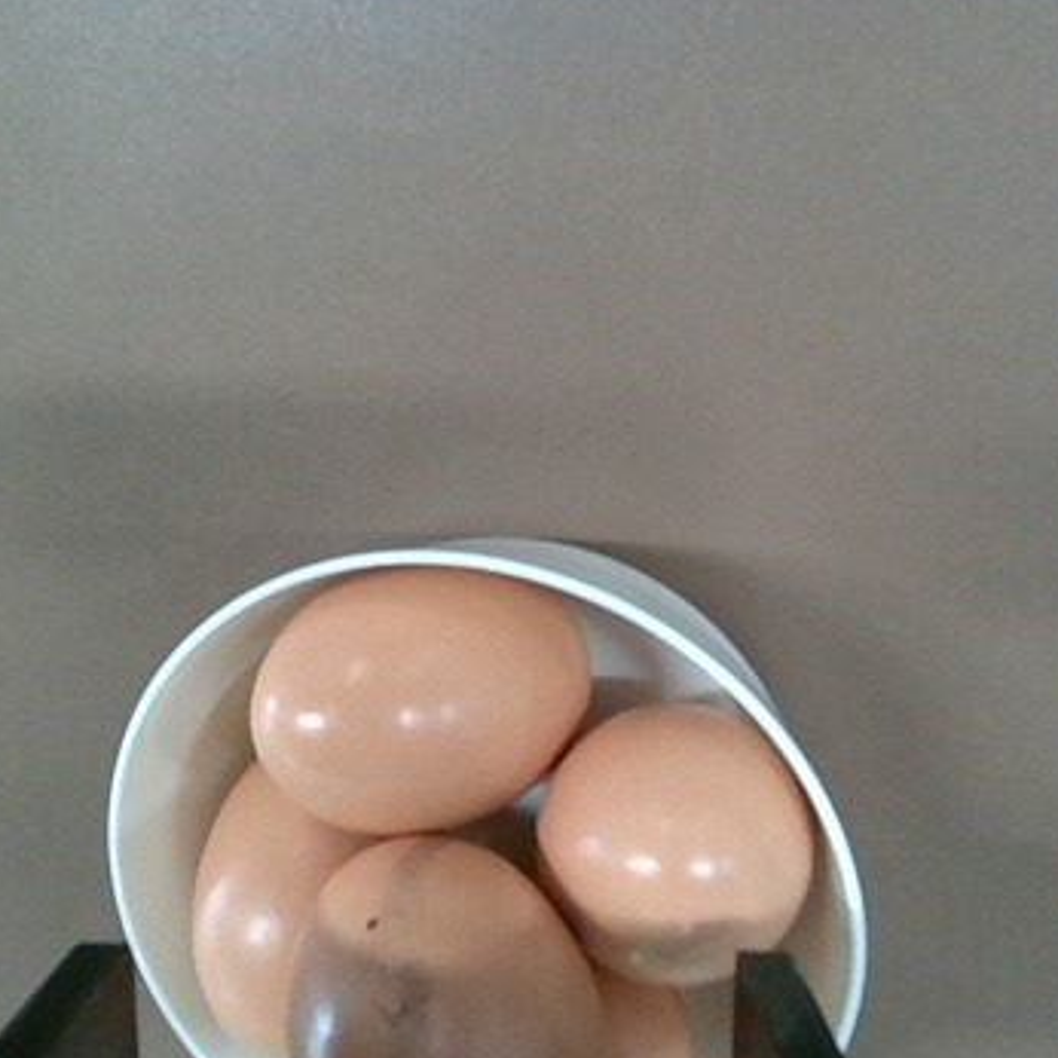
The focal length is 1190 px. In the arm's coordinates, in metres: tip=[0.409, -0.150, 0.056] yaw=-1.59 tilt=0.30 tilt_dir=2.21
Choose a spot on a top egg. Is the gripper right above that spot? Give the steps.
Top egg: at (447, 1047)
Spot straight below the gripper: (443, 988)
Offset right in the picture ≈ 0.005 m
Offset up in the picture ≈ 0.002 m
Picture right, in the arm's axes = (cos(yaw), sin(yaw)) = (cos(-1.59), sin(-1.59)) = (-0.019, -1.000)
Picture up, in the arm's axes = (-sin(yaw), cos(yaw)) = (1.000, -0.019)
Move = offset right × picture right + offset up × picture up = 0.005 × (-0.019, -1.000) + 0.002 × (1.000, -0.019) = (0.002, -0.005) m
Target = tip + move = (0.409, -0.150) + (0.002, -0.005) = (0.411, -0.155) m
Distance to move = √(0.002² + (-0.005)²) = 0.005 m
Lined up (within 0.02 m)? 0.005 < 0.02, so yes
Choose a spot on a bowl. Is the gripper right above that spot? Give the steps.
Bowl: at (163, 741)
Spot straight below the gripper: (443, 988)
Offset right in the picture ≈ -0.055 m
Offset up in the picture ≈ 0.020 m
Picture right, in the arm's axes = (cos(yaw), sin(yaw)) = (cos(-1.59), sin(-1.59)) = (-0.019, -1.000)
Picture up, in the arm's axes = (-sin(yaw), cos(yaw)) = (1.000, -0.019)
Move = offset right × picture right + offset up × picture up = -0.055 × (-0.019, -1.000) + 0.020 × (1.000, -0.019) = (0.021, 0.055) m
Target = tip + move = (0.409, -0.150) + (0.021, 0.055) = (0.430, -0.095) m
Distance to move = √(0.021² + 0.055²) = 0.059 m
Lined up (within 0.02 m)? 0.059 ≥ 0.02, so no
